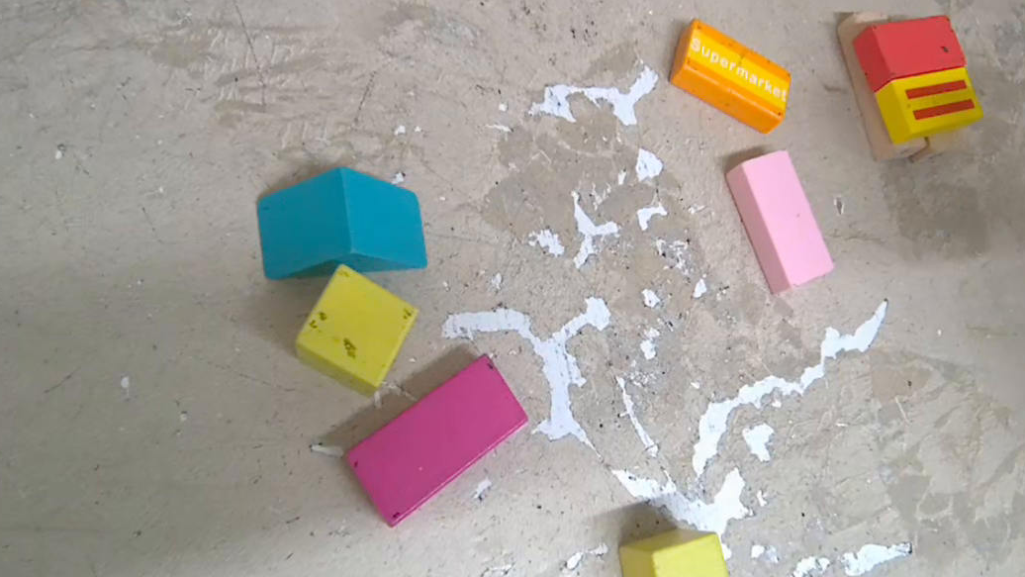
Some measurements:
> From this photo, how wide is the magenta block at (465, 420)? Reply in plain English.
About 1.1 in, judging by the image.
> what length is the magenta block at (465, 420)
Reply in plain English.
About 2.3 in, I think.
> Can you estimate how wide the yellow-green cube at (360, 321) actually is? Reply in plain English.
It's about 1.2 in across.
